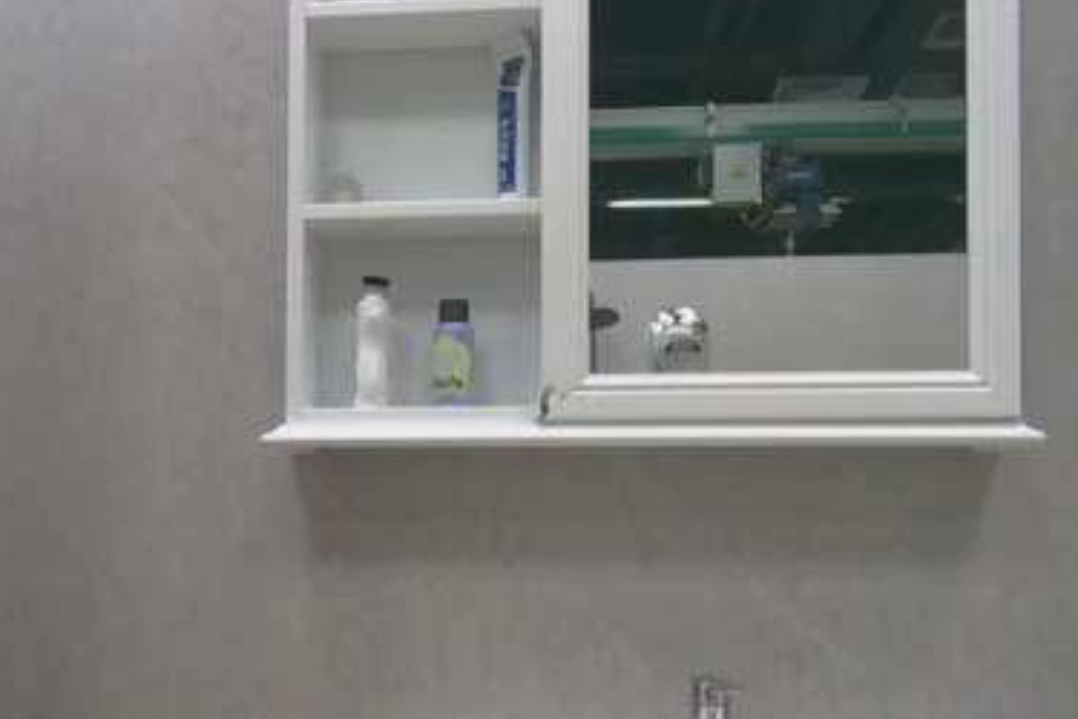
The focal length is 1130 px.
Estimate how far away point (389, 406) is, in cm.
33.8
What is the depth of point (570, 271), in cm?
33.0
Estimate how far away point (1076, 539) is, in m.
0.331
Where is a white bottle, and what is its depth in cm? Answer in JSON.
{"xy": [372, 312], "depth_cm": 33.1}
